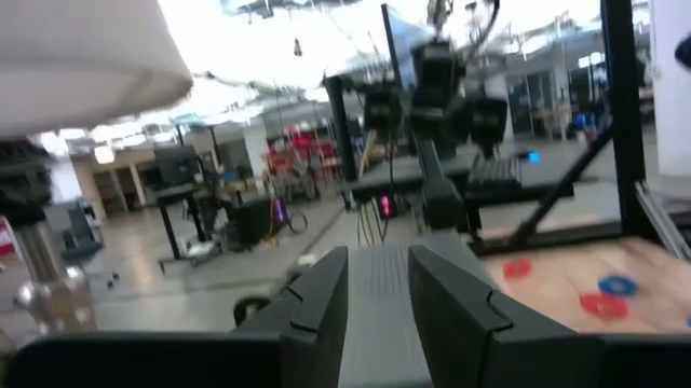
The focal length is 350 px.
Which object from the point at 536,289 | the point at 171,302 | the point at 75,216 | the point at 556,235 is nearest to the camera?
the point at 536,289

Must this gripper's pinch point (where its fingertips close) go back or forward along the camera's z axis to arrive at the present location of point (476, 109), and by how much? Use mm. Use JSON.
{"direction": "forward", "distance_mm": 342}

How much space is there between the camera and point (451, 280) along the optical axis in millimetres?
80

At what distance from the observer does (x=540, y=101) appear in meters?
4.46

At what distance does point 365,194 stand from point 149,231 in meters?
5.40

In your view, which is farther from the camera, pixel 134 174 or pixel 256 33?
pixel 134 174

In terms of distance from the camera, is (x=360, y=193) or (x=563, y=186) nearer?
(x=563, y=186)

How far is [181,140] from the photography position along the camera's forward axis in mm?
5173

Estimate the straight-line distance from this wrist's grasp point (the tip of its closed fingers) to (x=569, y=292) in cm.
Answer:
56.3

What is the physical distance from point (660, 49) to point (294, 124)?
169.55 inches

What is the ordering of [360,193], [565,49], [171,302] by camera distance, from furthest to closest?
[565,49]
[171,302]
[360,193]

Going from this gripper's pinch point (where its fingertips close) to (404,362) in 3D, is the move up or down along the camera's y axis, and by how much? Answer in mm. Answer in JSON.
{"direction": "down", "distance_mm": 100}

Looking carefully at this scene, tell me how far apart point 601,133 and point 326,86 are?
0.88 metres

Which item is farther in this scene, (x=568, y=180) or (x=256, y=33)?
(x=256, y=33)

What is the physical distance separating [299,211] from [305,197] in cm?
31.8

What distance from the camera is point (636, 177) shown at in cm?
65.7

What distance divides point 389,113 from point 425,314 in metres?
0.43

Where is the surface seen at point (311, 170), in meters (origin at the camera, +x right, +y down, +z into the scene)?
(-0.566, -0.410, 5.342)

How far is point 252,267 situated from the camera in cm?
410.4

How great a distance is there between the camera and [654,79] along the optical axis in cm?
361.8

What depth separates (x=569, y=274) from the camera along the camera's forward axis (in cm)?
59.9

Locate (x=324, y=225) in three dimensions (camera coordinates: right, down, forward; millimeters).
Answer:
(-357, 415, 5173)

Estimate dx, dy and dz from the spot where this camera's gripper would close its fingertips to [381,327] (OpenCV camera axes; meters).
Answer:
(0.019, 0.095, 0.197)

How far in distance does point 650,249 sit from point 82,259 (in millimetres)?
5817

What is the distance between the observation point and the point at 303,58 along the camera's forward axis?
484.5 cm

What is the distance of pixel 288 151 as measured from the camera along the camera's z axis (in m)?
5.26

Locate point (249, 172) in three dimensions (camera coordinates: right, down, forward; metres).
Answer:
(-1.498, -0.376, 5.309)
